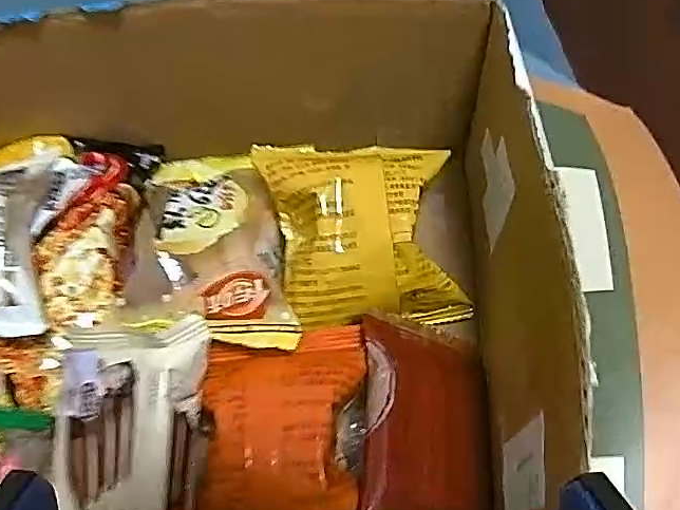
the yellow packet near x=329, y=195 end-to-end length (cm): 7.3
